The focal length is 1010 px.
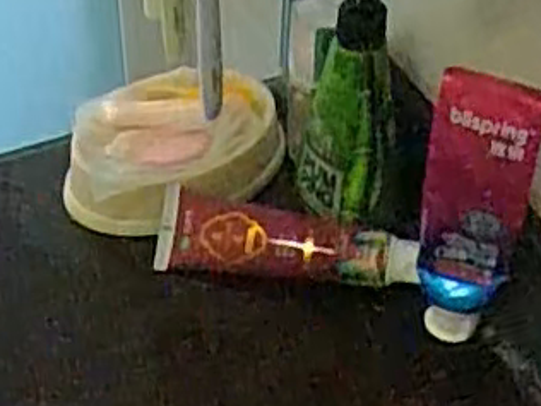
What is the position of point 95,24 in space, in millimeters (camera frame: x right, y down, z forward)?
(-119, -121, 696)

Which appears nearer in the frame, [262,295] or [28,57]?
[262,295]

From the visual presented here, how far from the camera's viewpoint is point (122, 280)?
2.032 feet

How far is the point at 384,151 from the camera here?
585 millimetres

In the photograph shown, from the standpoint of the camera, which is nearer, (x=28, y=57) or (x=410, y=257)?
(x=410, y=257)

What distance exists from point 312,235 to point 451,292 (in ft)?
0.292

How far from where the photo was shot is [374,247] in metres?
0.590

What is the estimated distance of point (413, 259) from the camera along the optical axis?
1.936ft

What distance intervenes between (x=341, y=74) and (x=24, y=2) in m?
0.225

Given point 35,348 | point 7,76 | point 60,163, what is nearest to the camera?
point 35,348

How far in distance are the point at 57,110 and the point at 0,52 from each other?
8.0 cm

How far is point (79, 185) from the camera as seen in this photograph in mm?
639

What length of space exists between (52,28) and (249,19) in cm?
17.4

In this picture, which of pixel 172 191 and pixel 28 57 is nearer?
pixel 172 191

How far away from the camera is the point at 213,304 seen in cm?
60.7

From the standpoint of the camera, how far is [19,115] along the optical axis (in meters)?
0.799

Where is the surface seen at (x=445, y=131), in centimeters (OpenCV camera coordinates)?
(8.7, -3.5, 50.6)

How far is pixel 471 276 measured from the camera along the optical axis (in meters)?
0.557

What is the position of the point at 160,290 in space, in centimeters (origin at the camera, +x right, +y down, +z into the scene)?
(-6.7, 5.3, 61.6)

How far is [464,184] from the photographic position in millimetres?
523

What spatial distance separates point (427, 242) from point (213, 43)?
0.520 ft

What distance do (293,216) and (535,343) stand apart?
16.1 centimetres

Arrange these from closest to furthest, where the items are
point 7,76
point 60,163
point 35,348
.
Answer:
point 35,348
point 60,163
point 7,76
